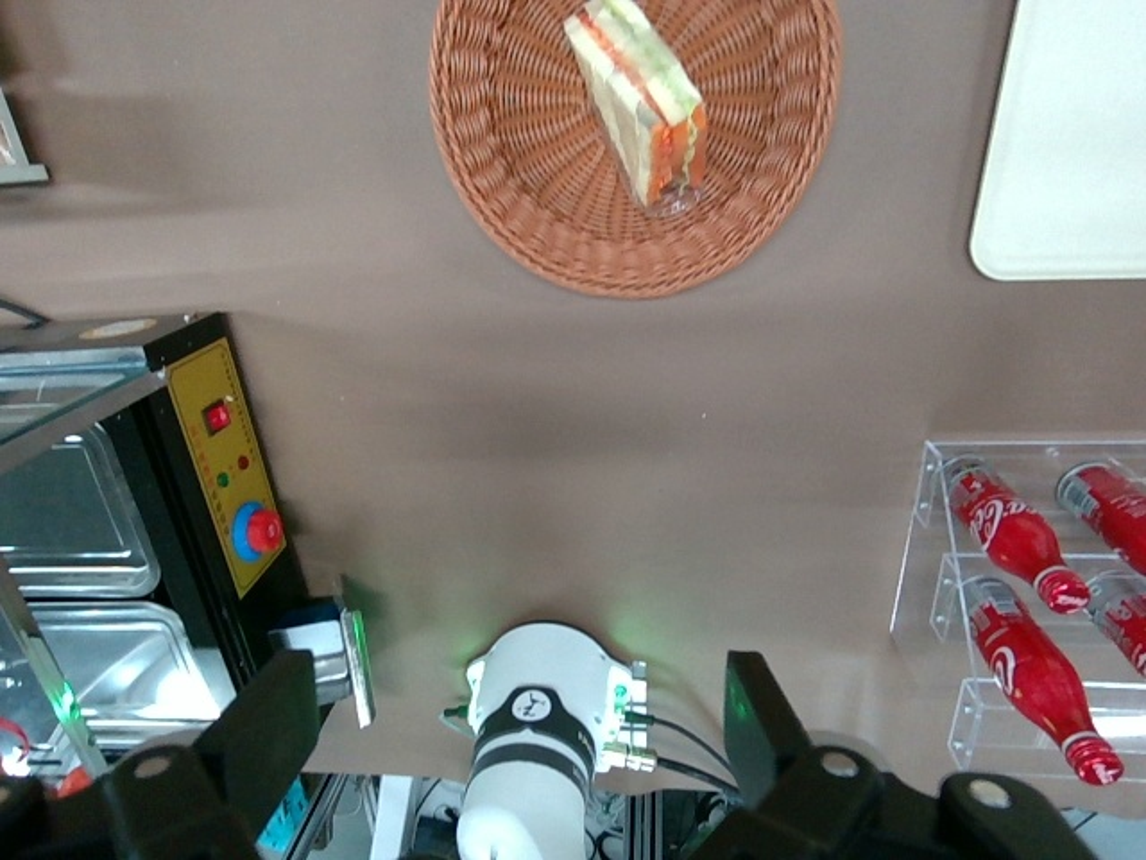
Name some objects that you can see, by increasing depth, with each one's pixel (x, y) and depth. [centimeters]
- wrapped sandwich: [654, 119], 43.7 cm
- red soda bottle: [1032, 672], 51.2 cm
- red soda bottle: [1012, 534], 53.8 cm
- white tray: [1062, 196], 54.3 cm
- brown wicker basket: [521, 142], 55.7 cm
- red soda bottle: [1100, 495], 59.8 cm
- clear acrylic bottle rack: [930, 626], 72.7 cm

